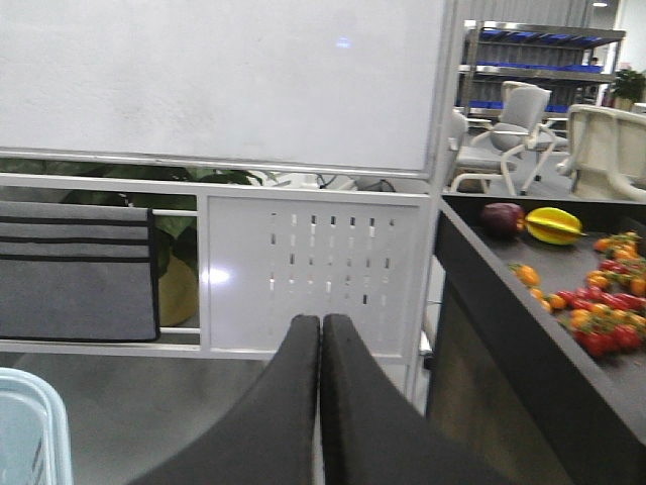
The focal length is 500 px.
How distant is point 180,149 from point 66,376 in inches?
42.60

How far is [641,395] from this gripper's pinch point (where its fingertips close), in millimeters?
626

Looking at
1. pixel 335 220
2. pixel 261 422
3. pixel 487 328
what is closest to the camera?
pixel 261 422

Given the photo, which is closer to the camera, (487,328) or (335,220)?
(487,328)

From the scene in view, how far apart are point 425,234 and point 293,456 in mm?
957

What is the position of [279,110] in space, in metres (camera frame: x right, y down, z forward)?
(-0.077, -0.216, 0.920)

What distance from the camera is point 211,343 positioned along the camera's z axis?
1.088 meters

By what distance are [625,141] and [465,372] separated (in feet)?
4.873

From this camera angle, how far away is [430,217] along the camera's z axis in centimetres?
98.1

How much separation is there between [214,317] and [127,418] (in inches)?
24.75

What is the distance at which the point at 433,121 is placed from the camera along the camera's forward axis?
0.938 metres

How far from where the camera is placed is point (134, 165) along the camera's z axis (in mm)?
1003

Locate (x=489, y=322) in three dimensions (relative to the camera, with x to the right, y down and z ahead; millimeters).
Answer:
(250, 141, 744)

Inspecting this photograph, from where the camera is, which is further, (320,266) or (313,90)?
(320,266)

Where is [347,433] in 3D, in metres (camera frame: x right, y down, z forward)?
(0.004, 0.029, 0.071)

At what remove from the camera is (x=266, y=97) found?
0.912m

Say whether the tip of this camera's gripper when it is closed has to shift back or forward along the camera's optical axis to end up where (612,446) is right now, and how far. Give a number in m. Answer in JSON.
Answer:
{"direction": "forward", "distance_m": 0.334}

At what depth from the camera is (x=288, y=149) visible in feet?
3.099

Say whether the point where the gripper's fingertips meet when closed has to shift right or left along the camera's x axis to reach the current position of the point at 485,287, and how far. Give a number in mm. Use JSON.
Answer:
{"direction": "right", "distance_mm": 249}

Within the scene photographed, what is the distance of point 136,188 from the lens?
0.944 metres

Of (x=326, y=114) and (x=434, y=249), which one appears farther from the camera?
(x=434, y=249)

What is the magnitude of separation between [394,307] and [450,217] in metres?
0.248

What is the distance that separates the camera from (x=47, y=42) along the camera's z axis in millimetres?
866

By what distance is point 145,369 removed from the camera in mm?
1677

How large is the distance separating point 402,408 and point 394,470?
0.060 ft

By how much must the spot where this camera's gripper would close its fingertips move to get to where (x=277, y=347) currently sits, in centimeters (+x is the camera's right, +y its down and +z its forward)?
(-9.6, 23.1, 97.2)

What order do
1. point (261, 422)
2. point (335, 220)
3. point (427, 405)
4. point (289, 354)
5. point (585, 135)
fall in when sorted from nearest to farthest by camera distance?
point (261, 422)
point (289, 354)
point (335, 220)
point (427, 405)
point (585, 135)
